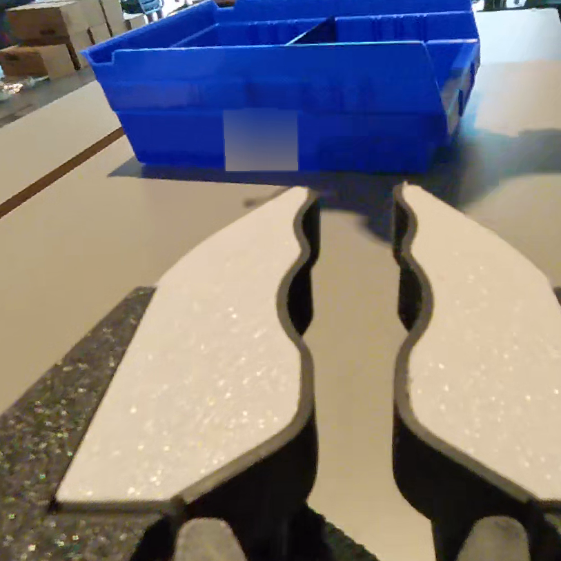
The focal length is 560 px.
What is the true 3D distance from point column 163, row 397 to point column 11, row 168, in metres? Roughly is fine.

Somewhere around 0.55 metres.

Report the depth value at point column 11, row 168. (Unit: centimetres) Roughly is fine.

That's 57 centimetres.

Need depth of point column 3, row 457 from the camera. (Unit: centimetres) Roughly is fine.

Estimated at 7 centimetres.

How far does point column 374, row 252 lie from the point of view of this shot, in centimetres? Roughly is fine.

I'd estimate 34 centimetres.

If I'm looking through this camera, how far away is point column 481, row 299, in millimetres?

90 millimetres or so.

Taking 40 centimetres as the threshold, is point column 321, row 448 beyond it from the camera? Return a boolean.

false

